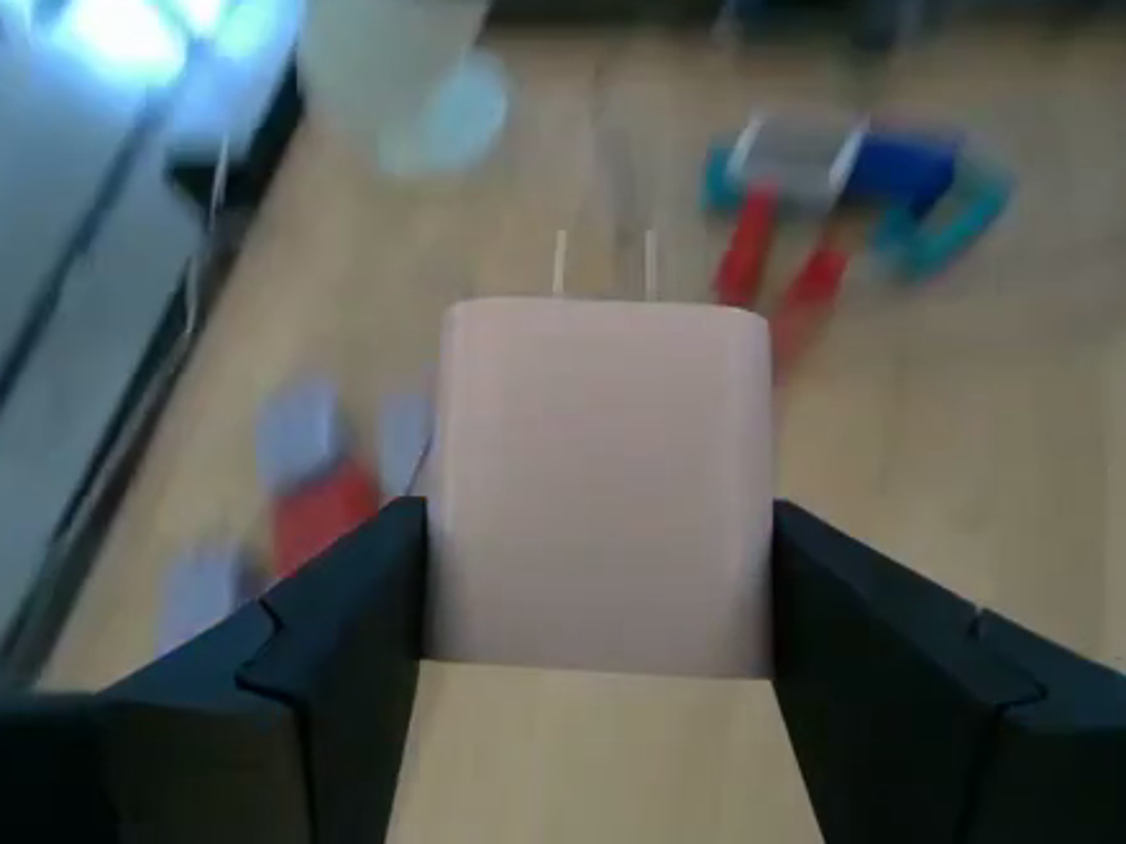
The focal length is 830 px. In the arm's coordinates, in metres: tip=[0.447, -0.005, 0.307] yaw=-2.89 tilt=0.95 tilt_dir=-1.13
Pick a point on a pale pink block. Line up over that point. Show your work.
Pale pink block: at (594, 476)
Where the gripper would land: (585, 535)
Error right in the picture ≈ 0.004 m
Error up in the picture ≈ 0.002 m
Picture right, in the arm's axes = (cos(yaw), sin(yaw)) = (cos(-2.89), sin(-2.89)) = (-0.969, -0.249)
Picture up, in the arm's axes = (-sin(yaw), cos(yaw)) = (0.249, -0.969)
Move = error right · picture right + error up · picture up = 0.004 · (-0.969, -0.249) + 0.002 · (0.249, -0.969) = (-0.003, -0.003) m
Target = tip + move = (0.447, -0.005) + (-0.003, -0.003) = (0.444, -0.008) m
Distance to move = √((-0.003)² + (-0.003)²) = 0.004 m
Lined up before the move (within 0.02 m)? 0.004 < 0.02, so yes
